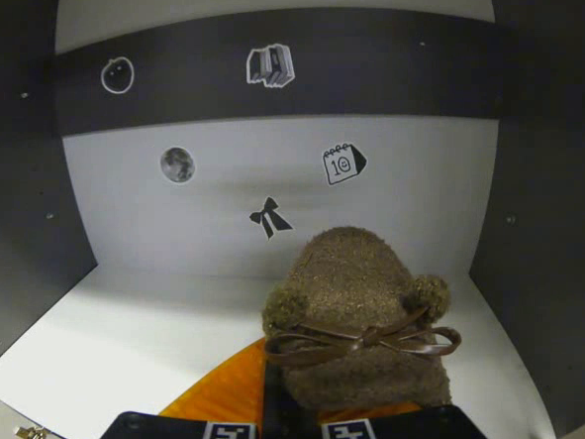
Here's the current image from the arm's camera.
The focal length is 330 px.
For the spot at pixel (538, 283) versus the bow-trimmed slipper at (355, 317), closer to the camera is the bow-trimmed slipper at (355, 317).
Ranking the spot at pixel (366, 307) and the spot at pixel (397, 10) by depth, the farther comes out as the spot at pixel (397, 10).
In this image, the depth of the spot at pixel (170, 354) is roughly 254 mm.
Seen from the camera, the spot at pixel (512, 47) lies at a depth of 202 mm.
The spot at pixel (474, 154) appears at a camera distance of 287 mm.
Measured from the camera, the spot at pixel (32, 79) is 232 mm away.
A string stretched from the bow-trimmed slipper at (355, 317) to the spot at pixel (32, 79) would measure 402 mm.
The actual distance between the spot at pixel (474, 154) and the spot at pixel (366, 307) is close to 256 mm.
